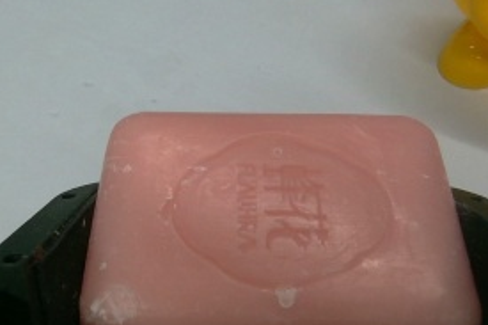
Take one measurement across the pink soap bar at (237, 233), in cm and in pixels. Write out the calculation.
Real size ≈ 7.4 cm
Edge pixels: (93, 233), (460, 233)
Size in pixels = 460 - 93 = 367 px
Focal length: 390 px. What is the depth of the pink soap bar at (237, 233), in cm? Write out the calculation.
Distance from the camera = focal length · real size / size in pixels = 390 · 7.4 / 367 = 7.9 cm
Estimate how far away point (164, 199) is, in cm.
7.9
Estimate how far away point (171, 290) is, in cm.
7.1
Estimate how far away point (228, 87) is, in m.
0.184
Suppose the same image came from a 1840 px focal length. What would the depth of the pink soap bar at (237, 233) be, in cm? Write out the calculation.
Distance from the camera = focal length · real size / size in pixels = 1840 · 7.4 / 367 = 37.1 cm
